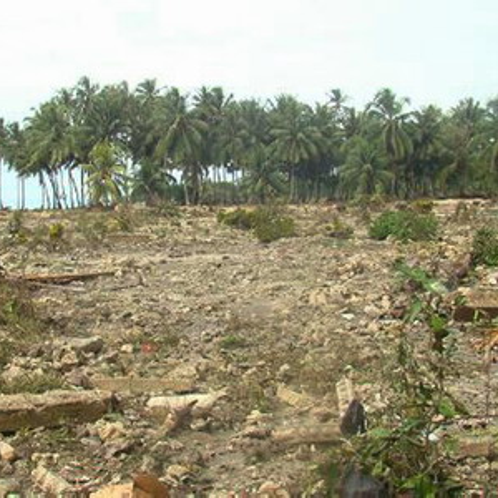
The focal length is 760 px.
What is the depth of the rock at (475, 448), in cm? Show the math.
Edge pixels: (453, 449), (496, 448)
True size: about 22.4 cm
Size in the image = sqrt((496 - 453)^2 + (449 - 448)^2) = 43 px
Distance = focal length * true size / size in the image = 760 * 22.4 / 43 = 395.9 cm
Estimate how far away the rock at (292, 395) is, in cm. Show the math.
Edge pixels: (275, 390), (314, 406)
True size: about 30.1 cm
Size in the image = sqrt((314 - 275)^2 + (406 - 390)^2) = 42 px
Distance = focal length * true size / size in the image = 760 * 30.1 / 42 = 544.7 cm
